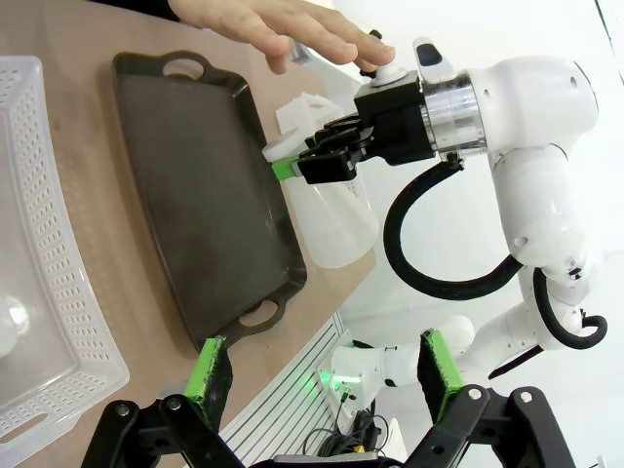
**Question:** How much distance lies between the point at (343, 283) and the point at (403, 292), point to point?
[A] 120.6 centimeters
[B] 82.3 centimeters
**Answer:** A

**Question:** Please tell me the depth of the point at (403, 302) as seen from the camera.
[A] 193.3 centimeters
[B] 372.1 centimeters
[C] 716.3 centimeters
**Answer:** A

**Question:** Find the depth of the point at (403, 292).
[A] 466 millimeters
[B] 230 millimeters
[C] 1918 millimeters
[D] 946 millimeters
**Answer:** C

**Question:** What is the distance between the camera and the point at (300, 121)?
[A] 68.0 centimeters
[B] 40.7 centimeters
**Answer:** A

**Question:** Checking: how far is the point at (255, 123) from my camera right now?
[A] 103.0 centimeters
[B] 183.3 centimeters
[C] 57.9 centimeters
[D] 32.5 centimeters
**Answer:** C

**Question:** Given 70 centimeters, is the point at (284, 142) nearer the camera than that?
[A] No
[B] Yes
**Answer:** B

